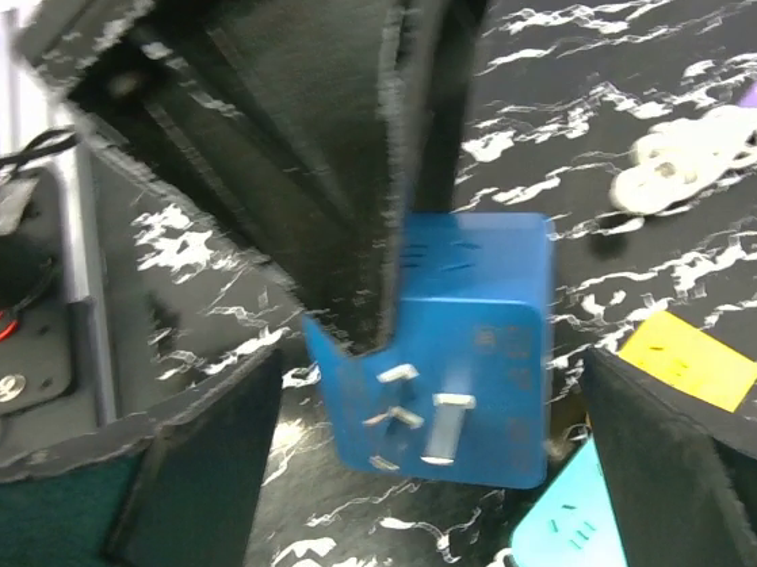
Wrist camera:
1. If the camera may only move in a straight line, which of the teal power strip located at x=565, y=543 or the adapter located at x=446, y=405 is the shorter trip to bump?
the adapter
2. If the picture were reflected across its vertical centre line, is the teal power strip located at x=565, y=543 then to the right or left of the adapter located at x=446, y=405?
left
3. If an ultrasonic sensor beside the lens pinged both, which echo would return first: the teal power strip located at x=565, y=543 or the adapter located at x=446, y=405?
the adapter
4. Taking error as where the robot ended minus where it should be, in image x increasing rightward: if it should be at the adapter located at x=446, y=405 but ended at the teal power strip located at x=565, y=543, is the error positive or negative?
positive
